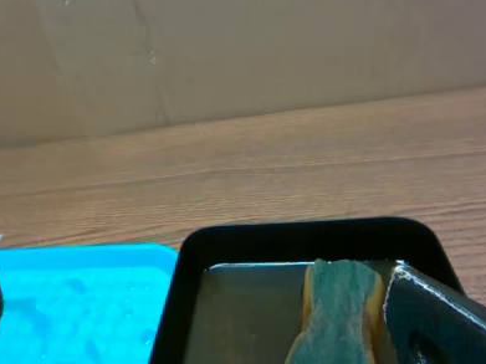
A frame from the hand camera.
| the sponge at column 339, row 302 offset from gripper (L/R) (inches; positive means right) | 4 |
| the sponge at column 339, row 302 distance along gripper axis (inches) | 5 |
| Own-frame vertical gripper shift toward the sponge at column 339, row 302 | down |
